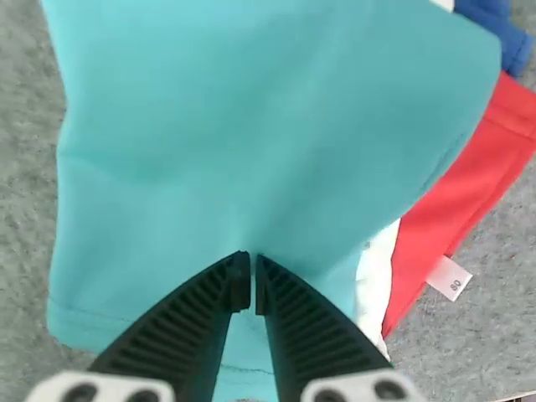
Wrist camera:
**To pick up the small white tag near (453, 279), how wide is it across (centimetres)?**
Just about 1.7 centimetres.

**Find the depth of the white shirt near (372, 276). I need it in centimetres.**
Close to 16.9 centimetres.

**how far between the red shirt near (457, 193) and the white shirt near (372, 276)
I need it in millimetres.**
roughly 55 millimetres

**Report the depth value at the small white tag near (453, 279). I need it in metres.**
0.184 metres from the camera.

